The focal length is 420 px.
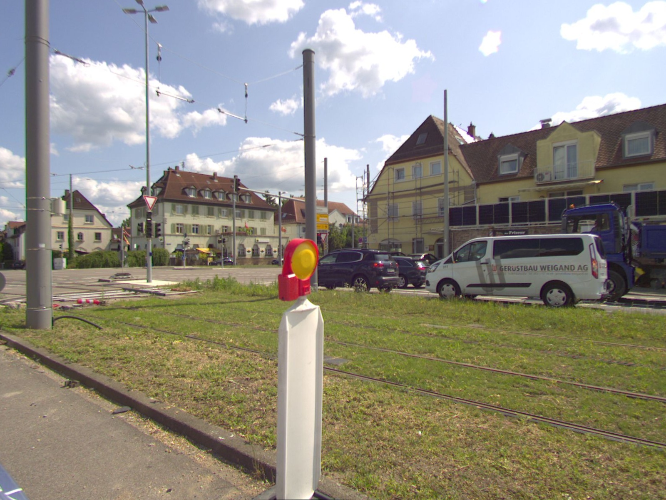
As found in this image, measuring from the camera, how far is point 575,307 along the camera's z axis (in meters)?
9.93

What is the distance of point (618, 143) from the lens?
84.3 ft

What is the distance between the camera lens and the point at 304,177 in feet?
48.5

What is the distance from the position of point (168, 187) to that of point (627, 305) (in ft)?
220

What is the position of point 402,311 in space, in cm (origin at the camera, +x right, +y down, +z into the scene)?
(179, 154, 1095)

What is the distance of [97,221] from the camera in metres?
72.2

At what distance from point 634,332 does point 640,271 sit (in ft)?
23.9

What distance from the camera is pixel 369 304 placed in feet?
39.0

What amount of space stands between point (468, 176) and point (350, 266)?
18952 millimetres

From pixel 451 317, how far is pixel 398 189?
25.5 m

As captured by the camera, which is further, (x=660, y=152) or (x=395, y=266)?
(x=660, y=152)

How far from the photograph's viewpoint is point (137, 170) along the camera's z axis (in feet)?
66.1

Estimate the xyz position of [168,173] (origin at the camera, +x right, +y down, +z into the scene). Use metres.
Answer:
(-28.40, -12.73, 70.08)

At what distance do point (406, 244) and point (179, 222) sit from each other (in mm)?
43302

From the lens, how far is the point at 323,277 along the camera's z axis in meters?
16.3

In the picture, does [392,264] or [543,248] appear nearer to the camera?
[543,248]

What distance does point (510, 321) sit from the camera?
30.6ft

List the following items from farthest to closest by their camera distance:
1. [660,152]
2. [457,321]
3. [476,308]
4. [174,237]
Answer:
1. [174,237]
2. [660,152]
3. [476,308]
4. [457,321]

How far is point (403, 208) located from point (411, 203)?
71 centimetres

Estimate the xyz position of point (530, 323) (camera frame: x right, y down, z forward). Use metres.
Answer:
(4.20, 1.52, 9.15)

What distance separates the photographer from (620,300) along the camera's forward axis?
9.85 meters

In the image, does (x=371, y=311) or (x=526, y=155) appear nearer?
(x=371, y=311)

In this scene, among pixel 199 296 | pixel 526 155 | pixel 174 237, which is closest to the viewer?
pixel 199 296
